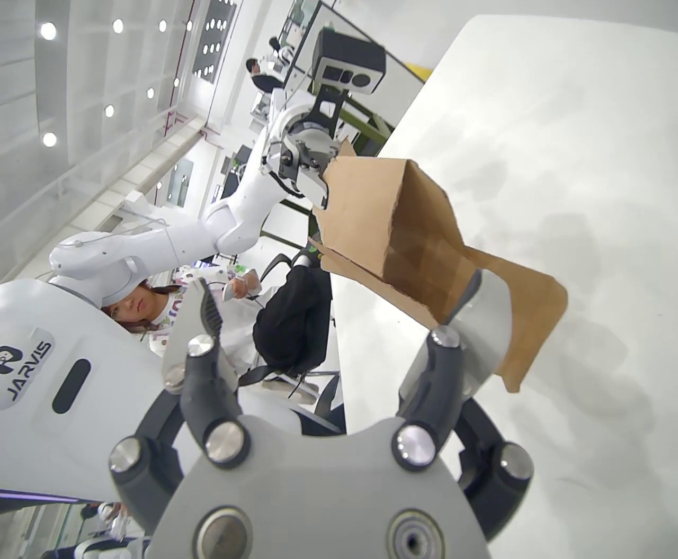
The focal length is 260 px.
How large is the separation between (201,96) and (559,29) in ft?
24.743

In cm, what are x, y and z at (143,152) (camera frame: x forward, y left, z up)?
(548.4, 425.5, 253.4)

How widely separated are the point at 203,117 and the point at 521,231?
7.769 m

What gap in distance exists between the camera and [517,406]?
0.712 ft

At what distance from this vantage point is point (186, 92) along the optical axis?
5.827 meters

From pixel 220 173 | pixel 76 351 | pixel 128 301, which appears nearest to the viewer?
pixel 76 351

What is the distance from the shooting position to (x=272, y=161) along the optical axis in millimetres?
304

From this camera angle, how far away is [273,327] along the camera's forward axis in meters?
0.713

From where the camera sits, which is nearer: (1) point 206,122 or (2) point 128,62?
(2) point 128,62

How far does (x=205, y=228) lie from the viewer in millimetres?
551

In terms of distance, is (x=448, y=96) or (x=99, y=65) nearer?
(x=448, y=96)

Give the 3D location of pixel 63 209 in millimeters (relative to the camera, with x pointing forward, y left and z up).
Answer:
(4130, 4737, 969)

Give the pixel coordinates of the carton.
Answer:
(402,232)

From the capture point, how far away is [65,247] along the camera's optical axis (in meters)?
0.427

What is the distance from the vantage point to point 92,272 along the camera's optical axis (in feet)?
1.431

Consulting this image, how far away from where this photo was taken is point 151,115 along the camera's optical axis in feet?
18.064

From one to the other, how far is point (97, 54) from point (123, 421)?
595.9 cm

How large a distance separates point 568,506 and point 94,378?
52.5 centimetres
